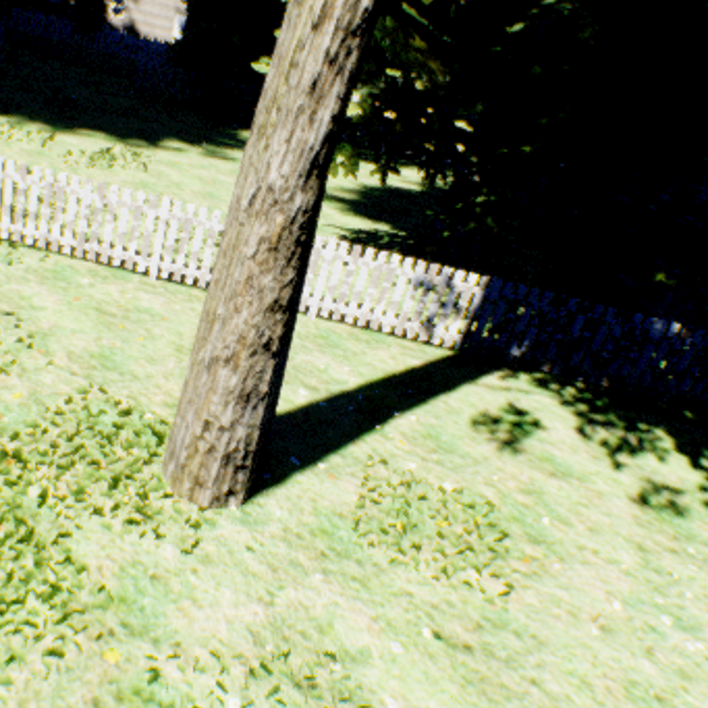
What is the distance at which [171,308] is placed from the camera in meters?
9.13

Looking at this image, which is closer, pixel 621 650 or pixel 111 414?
pixel 621 650

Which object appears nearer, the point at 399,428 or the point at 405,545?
the point at 405,545

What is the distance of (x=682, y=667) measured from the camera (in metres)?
6.25

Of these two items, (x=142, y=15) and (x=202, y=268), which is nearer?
(x=202, y=268)

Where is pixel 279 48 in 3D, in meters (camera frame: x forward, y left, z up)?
(4.55, 0.55, 2.21)

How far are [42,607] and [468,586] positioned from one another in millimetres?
3519

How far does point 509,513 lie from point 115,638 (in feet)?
13.9

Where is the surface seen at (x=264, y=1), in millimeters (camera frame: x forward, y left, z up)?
(21639, 3136, 12306)

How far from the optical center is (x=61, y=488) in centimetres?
560

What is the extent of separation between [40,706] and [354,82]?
4.57m

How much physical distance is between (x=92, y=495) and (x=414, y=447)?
3.69 m

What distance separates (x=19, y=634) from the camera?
4.40m

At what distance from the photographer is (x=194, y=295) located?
969 centimetres

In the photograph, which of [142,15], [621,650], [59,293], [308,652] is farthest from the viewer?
[142,15]

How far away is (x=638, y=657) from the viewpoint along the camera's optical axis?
6.18 m

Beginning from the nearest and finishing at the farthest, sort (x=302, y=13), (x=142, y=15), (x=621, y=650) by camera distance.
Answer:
1. (x=302, y=13)
2. (x=621, y=650)
3. (x=142, y=15)

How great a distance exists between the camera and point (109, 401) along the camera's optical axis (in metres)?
6.82

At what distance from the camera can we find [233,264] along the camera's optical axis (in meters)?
5.09

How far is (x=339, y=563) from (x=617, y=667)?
2.32 metres

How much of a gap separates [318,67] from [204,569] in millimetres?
3932

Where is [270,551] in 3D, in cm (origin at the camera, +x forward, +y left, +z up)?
(580, 75, -163)

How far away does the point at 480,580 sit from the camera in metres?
6.35
